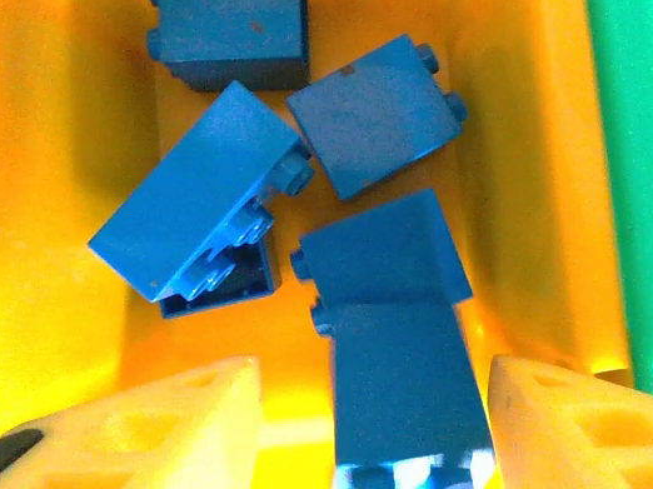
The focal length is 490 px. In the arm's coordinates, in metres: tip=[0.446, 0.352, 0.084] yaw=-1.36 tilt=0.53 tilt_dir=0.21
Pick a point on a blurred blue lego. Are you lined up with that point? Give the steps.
Blurred blue lego: pixel (405, 389)
Where the gripper would land: (376, 373)
Error right in the picture ~ 0.005 m
Error up in the picture ~ -0.003 m
Picture right, in the arm's axes = (cos(yaw), sin(yaw)) = (cos(-1.36), sin(-1.36)) = (0.209, -0.978)
Picture up, in the arm's axes = (-sin(yaw), cos(yaw)) = (0.978, 0.209)
Move = error right * picture right + error up * picture up = 0.005 * (0.209, -0.978) + (-0.003) * (0.978, 0.209) = (-0.002, -0.006) m
New position = tip + move = (0.446, 0.352) + (-0.002, -0.006) = (0.444, 0.346) m
Length of the move = sqrt((-0.002)**2 + (-0.006)**2) = 0.006 m
Lined up (within 0.02 m)? 0.006 < 0.02, so yes
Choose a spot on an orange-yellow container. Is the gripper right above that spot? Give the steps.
Orange-yellow container: pixel (523, 139)
Where the gripper would land: (376, 373)
Error right in the picture ~ 0.031 m
Error up in the picture ~ 0.048 m
Picture right, in the arm's axes = (cos(yaw), sin(yaw)) = (cos(-1.36), sin(-1.36)) = (0.209, -0.978)
Picture up, in the arm's axes = (-sin(yaw), cos(yaw)) = (0.978, 0.209)
Move = error right * picture right + error up * picture up = 0.031 * (0.209, -0.978) + 0.048 * (0.978, 0.209) = (0.053, -0.020) m
New position = tip + move = (0.446, 0.352) + (0.053, -0.020) = (0.499, 0.332) m
Length of the move = sqrt(0.053**2 + (-0.020)**2) = 0.057 m
Lined up (within 0.02 m)? 0.057 >= 0.02, so no
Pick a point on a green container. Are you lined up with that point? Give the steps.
Green container: pixel (618, 139)
Where the gripper would land: (376, 373)
Error right in the picture ~ 0.043 m
Error up in the picture ~ 0.044 m
Picture right, in the arm's axes = (cos(yaw), sin(yaw)) = (cos(-1.36), sin(-1.36)) = (0.209, -0.978)
Picture up, in the arm's axes = (-sin(yaw), cos(yaw)) = (0.978, 0.209)
Move = error right * picture right + error up * picture up = 0.043 * (0.209, -0.978) + 0.044 * (0.978, 0.209) = (0.052, -0.033) m
New position = tip + move = (0.446, 0.352) + (0.052, -0.033) = (0.498, 0.319) m
Length of the move = sqrt(0.052**2 + (-0.033)**2) = 0.062 m
Lined up (within 0.02 m)? 0.062 >= 0.02, so no
